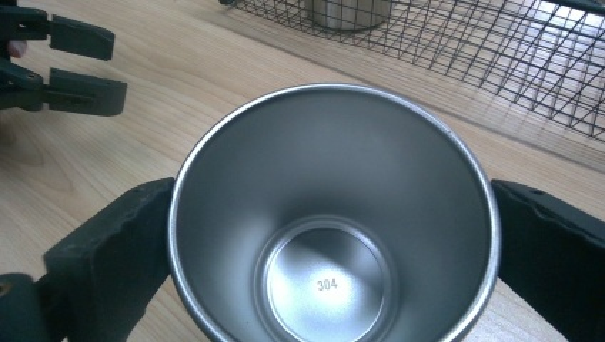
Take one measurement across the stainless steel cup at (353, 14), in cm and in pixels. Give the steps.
Real size ≈ 7.6 cm
Endpoints: (307, 14), (388, 14)
Size in the image = 388 − 307 = 81 px
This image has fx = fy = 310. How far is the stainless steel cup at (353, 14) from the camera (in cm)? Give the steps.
Distance = focal length × real size ÷ size in the image = 310 × 7.6 ÷ 81 = 29.1 cm
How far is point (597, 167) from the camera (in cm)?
19.5
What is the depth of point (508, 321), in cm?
15.3
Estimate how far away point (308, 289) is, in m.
0.11
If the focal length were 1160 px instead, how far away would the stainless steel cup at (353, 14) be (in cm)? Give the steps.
Distance = focal length × real size ÷ size in the image = 1160 × 7.6 ÷ 81 = 108.8 cm
